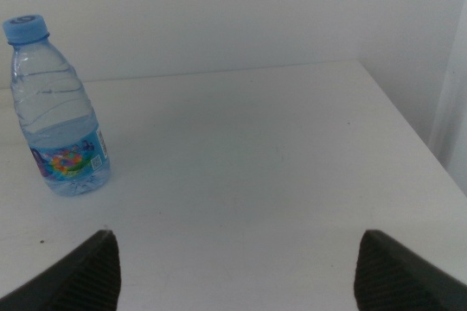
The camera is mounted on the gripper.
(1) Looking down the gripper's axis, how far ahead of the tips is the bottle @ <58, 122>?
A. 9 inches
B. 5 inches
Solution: A
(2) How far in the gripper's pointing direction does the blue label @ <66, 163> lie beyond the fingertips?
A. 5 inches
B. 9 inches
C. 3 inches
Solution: B
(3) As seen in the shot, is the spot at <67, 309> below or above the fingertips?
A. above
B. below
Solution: B
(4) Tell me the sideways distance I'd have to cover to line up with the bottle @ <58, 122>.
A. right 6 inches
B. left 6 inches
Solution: B
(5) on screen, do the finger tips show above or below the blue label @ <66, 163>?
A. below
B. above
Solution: A
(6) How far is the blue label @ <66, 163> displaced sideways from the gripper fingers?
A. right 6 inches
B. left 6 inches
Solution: B
